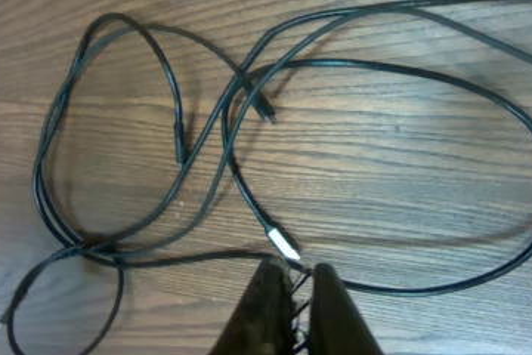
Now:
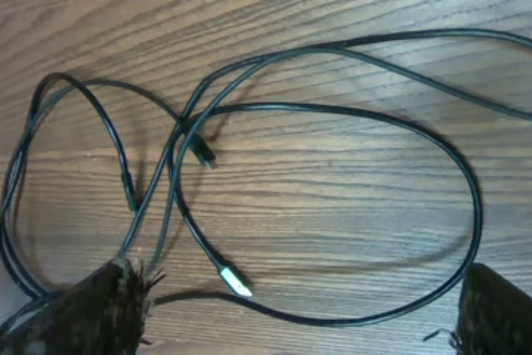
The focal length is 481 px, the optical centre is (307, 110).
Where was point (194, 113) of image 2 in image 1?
[256, 66]
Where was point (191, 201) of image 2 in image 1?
[242, 158]
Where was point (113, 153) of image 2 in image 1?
[163, 102]
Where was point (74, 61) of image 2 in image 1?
[128, 3]
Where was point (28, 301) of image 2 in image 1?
[60, 247]
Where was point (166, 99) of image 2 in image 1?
[225, 50]
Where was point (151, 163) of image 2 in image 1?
[203, 115]
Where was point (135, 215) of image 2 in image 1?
[181, 168]
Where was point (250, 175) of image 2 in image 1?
[308, 134]
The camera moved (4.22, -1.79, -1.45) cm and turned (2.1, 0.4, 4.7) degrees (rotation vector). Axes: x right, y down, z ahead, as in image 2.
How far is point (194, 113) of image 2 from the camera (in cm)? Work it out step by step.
In image 1: (256, 66)
Lens distortion: small
Without the rotation = (256, 66) rotated by (-2.1, -0.4, -4.7) degrees = (250, 88)
Shift in x = 250 - 194 = 56 px
Pixels from centre = 250 - 307 = -57 px
Depth = (focal length * move right - pixels from centre * move ahead) / shift = (481 * 4.22 - (-57) * (-1.45)) / 56 = (2029.82 - 82.65) / 56 = 1947.17 / 56 = 34.8 cm
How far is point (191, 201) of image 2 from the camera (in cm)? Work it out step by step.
In image 1: (242, 158)
Lens distortion: small
Without the rotation = (242, 158) rotated by (-2.1, -0.4, -4.7) degrees = (243, 181)
Shift in x = 243 - 191 = 52 px
Pixels from centre = 243 - 307 = -64 px
Depth = (focal length * move right - pixels from centre * move ahead) / shift = (481 * 4.22 - (-64) * (-1.45)) / 52 = (2029.82 - 92.8) / 52 = 1937.02 / 52 = 37.3 cm
